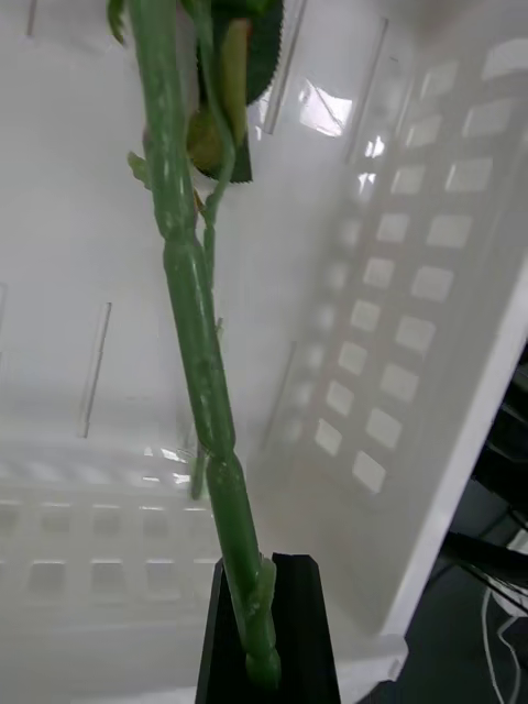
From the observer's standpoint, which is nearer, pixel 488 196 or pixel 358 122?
pixel 488 196

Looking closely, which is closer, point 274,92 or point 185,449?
point 274,92

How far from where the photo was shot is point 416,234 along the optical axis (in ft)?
0.711

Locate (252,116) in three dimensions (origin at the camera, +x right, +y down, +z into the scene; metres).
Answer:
(-0.003, -0.118, 0.214)

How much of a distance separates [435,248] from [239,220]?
0.099 metres

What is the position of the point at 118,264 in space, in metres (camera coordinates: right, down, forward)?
(-0.069, -0.044, 0.213)

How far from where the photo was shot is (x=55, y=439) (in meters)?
0.228

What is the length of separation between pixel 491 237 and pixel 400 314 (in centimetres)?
5.6

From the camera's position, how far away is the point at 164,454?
0.821ft

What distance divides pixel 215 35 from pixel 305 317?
14.4cm

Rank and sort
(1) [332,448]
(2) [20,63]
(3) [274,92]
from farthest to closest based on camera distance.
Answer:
(1) [332,448], (3) [274,92], (2) [20,63]

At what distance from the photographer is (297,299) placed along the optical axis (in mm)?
253

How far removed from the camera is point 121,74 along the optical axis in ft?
0.624

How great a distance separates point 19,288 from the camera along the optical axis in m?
0.202

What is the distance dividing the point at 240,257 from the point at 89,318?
8.4cm

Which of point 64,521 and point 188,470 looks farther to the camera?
point 188,470

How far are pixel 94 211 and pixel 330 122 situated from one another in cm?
13.1

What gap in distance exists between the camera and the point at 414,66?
23.1 centimetres

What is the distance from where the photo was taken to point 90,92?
7.42 inches

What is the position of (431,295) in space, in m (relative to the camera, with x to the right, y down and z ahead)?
(0.081, -0.027, 0.202)

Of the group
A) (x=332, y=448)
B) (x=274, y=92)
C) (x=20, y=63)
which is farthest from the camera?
(x=332, y=448)

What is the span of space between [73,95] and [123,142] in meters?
0.027

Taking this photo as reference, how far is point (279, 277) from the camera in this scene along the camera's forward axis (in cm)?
24.5
